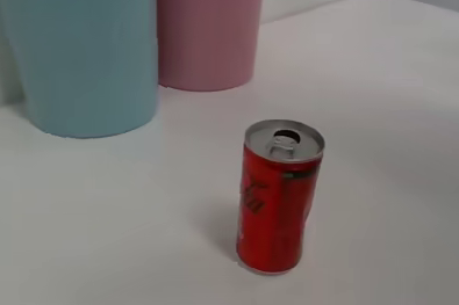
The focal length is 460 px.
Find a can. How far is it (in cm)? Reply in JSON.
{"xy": [280, 197], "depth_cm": 29.2}
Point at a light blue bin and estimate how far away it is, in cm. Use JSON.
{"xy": [71, 9], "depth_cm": 40.3}
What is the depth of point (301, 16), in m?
0.833
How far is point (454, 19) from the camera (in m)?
0.859
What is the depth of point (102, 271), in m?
0.336
